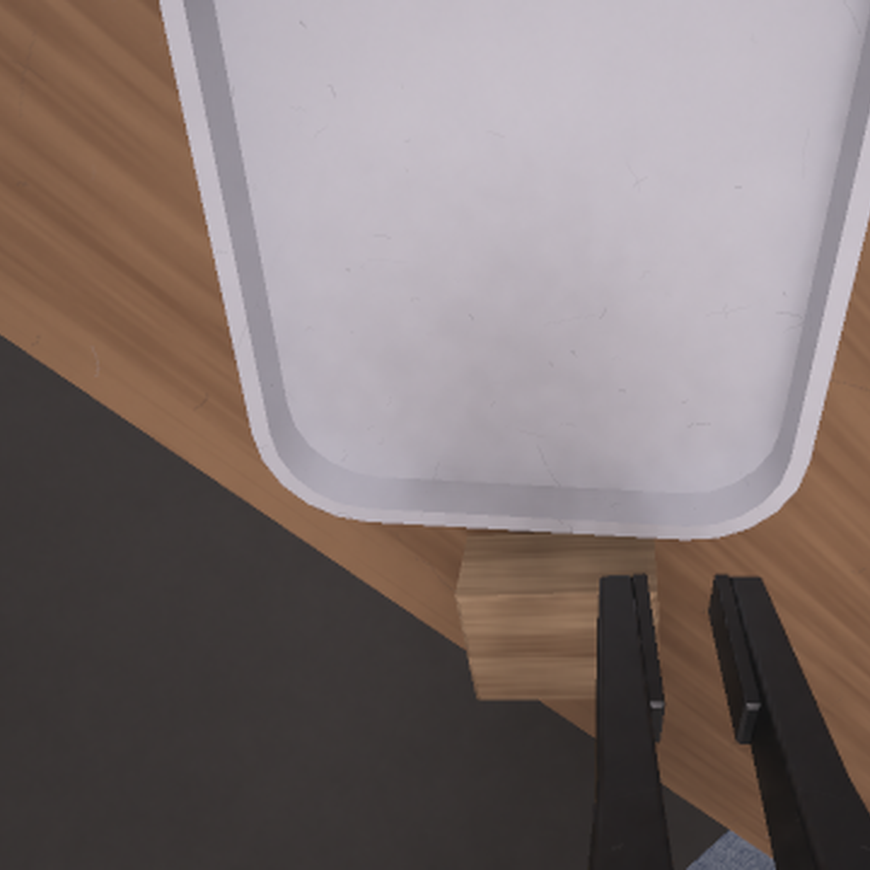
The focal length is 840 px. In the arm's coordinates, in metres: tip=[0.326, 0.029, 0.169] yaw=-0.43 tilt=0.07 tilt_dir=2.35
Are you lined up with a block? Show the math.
Block: pixel (542, 610)
Spot straight below the gripper: (653, 332)
Error right in the picture ≈ -0.024 m
Error up in the picture ≈ -0.069 m
Picture right, in the arm's axes = (cos(yaw), sin(yaw)) = (cos(-0.43), sin(-0.43)) = (0.909, -0.417)
Picture up, in the arm's axes = (-sin(yaw), cos(yaw)) = (0.417, 0.909)
Move = error right · picture right + error up · picture up = -0.024 · (0.909, -0.417) + (-0.069) · (0.417, 0.909) = (-0.051, -0.053) m
New position = tip + move = (0.326, 0.029) + (-0.051, -0.053) = (0.275, -0.024) m
Length of the move = √((-0.051)² + (-0.053)²) = 0.074 m
Lined up (within 0.02 m)? 0.074 ≥ 0.02, so no
